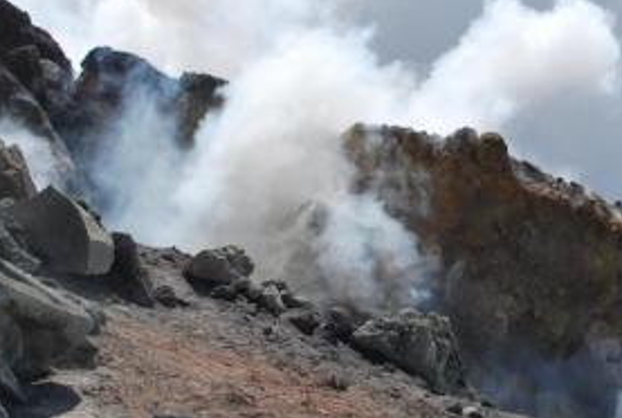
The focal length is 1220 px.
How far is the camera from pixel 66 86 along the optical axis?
30.1m

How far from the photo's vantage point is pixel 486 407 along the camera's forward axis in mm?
14376

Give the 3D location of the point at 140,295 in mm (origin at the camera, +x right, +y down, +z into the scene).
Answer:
(-1853, 945, 13650)

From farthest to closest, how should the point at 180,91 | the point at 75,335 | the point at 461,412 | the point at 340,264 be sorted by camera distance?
the point at 180,91
the point at 340,264
the point at 461,412
the point at 75,335

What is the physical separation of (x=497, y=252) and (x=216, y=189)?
6691 mm

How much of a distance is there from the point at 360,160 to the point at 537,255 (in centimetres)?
468

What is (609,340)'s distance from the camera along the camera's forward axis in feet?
92.7

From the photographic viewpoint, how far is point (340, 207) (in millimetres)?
27328

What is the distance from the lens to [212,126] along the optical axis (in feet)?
101

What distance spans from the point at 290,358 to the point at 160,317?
4.75ft

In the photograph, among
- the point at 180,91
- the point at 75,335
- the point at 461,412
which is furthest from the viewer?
the point at 180,91

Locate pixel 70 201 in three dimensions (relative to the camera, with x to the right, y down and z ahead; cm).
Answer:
(-252, -8, 1322)

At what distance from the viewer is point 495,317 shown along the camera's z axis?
27.4 meters

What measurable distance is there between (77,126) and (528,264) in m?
11.2

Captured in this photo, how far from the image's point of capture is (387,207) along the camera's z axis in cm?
2761

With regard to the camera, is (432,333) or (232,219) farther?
(232,219)

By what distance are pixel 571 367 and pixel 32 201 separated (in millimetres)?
17734

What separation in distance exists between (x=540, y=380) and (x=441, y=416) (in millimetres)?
16114

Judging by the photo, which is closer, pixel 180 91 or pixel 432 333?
pixel 432 333

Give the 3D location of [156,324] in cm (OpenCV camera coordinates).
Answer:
(-157, 118, 1276)

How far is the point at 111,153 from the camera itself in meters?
29.9

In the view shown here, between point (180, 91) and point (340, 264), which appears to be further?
point (180, 91)

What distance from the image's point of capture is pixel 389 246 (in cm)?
2696
